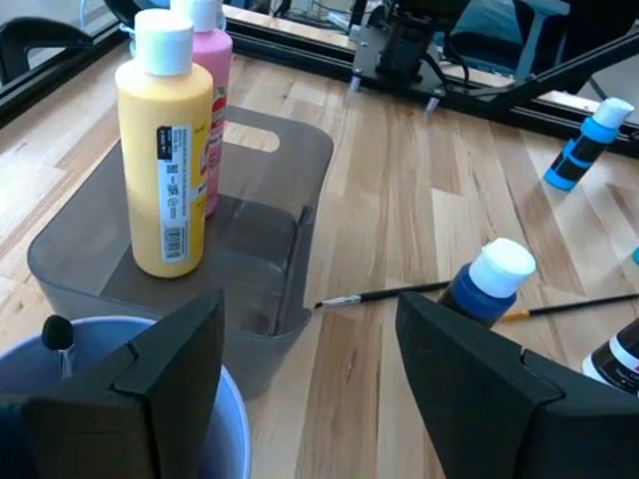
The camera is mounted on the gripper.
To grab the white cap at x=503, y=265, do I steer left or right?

right

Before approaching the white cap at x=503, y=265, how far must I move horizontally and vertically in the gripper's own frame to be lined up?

11.2 centimetres right, 3.4 centimetres down

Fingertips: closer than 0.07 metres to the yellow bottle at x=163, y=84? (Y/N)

N

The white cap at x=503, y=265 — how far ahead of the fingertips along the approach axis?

11.5 centimetres

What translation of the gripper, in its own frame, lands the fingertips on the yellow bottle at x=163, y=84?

6.6 centimetres left, 5.7 centimetres up, 12.9 centimetres forward

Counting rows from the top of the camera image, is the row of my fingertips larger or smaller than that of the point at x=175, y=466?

smaller

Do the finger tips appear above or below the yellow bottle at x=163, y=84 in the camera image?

below

